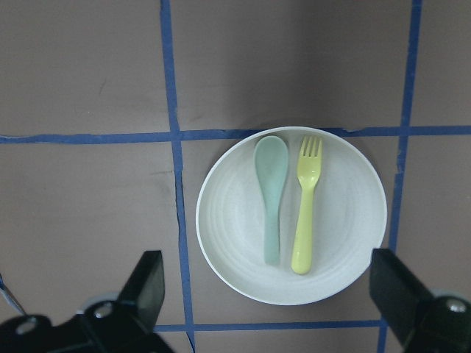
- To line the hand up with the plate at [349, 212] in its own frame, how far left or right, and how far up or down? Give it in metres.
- 0.104 m to the right, 0.050 m down.
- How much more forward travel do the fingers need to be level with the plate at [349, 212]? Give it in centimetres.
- 22.4 cm.
